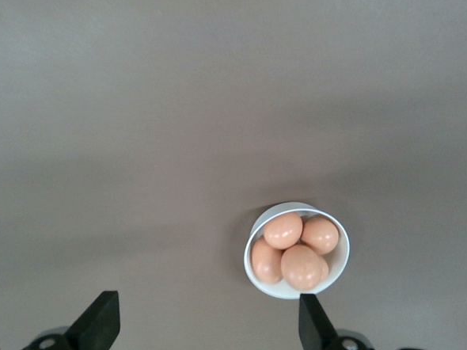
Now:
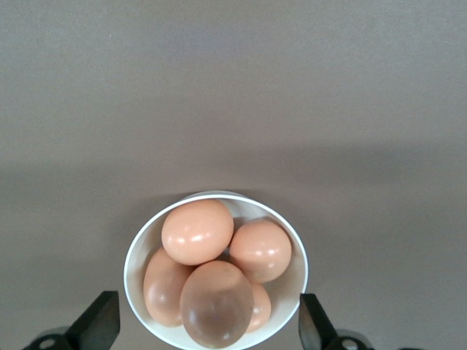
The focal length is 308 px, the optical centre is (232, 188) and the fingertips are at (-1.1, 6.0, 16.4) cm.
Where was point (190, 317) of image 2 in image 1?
[290, 275]
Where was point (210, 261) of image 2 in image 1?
[293, 245]
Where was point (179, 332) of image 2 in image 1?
[281, 286]
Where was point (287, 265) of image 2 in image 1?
[337, 243]
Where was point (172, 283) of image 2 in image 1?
[272, 260]
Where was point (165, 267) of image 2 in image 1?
[266, 251]
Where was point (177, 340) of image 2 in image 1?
[280, 291]
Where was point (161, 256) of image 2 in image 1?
[260, 245]
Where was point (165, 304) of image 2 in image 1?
[269, 271]
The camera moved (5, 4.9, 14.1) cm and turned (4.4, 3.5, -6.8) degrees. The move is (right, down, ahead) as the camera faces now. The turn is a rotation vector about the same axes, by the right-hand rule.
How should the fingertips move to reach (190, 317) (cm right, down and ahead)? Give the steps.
Match in image 1: (290, 275)
Lens distortion: small
Corrected for the turn = (290, 275) rotated by (-4.4, -3.5, 6.8) degrees = (260, 306)
Parallax in x = 260 − 190 = 70 px
Pixels from centre = 260 − 232 = 28 px
Depth = (focal length × move right − pixels from centre × move ahead) ÷ parallax = (308 × 5 − 28 × 14.1) ÷ 70 = (1540 − 394.8) ÷ 70 = 1145.2 ÷ 70 = 16.4 cm
Right of the camera = (x − centre x) × depth ÷ focal length = (190 − 232) × 16.4 ÷ 308 = -2.2 cm
Down from the camera = (y − centre y) × depth ÷ focal length = (317 − 188) × 16.4 ÷ 308 = 6.9 cm
From the fingertips = (right, down, depth) − fingertips = (-2.2, 6.9, 16.4) − (-1.1, 6.0, 16.4) = (-1.1, 0.9, 0.0) cm
Would the fingertips close on that exact spot? yes
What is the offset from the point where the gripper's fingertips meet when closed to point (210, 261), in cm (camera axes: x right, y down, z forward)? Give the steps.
Match in image 1: (293, 245)
Lens distortion: small
Corrected for the turn = (293, 245) rotated by (-4.4, -3.5, 6.8) degrees = (266, 275)
Parallax in x = 266 − 210 = 56 px
Pixels from centre = 266 − 232 = 34 px
Depth = (focal length × move right − pixels from centre × move ahead) ÷ parallax = (308 × 5 − 34 × 14.1) ÷ 56 = (1540 − 479.4) ÷ 56 = 1060.6 ÷ 56 = 18.9 cm
Right of the camera = (x − centre x) × depth ÷ focal length = (210 − 232) × 18.9 ÷ 308 = -1.3 cm
Down from the camera = (y − centre y) × depth ÷ focal length = (261 − 188) × 18.9 ÷ 308 = 4.5 cm
From the fingertips = (right, down, depth) − fingertips = (-1.3, 4.5, 18.9) − (-1.1, 6.0, 16.4) = (-0.2, -1.5, 2.5) cm
Would the fingertips close on that exact spot? no
